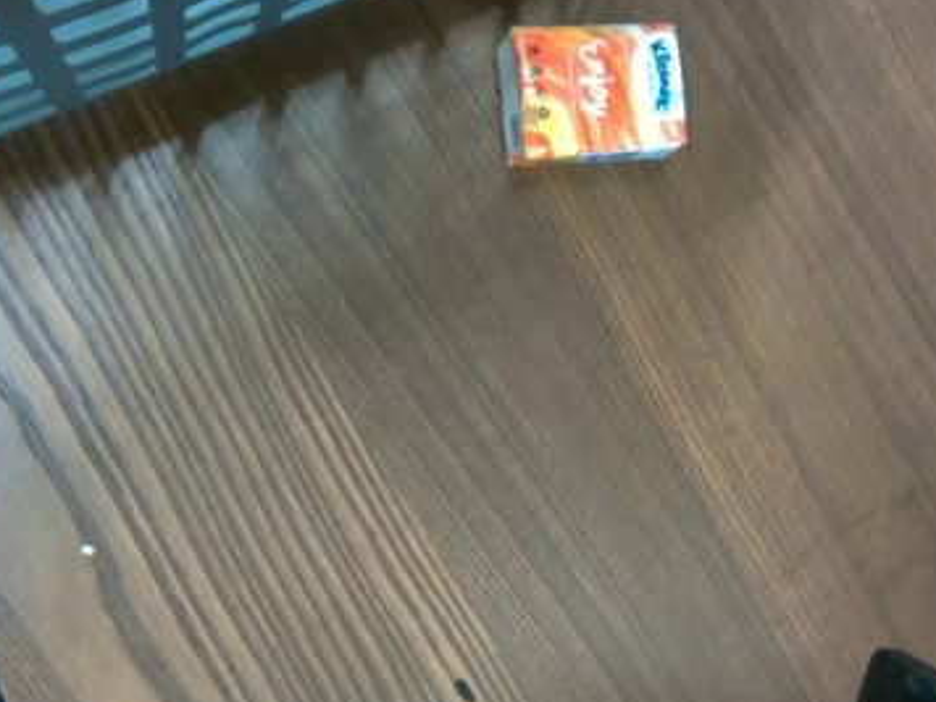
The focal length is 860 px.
Determine the physical width of the small orange box.
Around 0.053 m across.
What is the longest measurement of the small orange box?
Somewhere around 0.075 m.
Give the depth of the small orange box relative to the camera.
0.345 m or so.
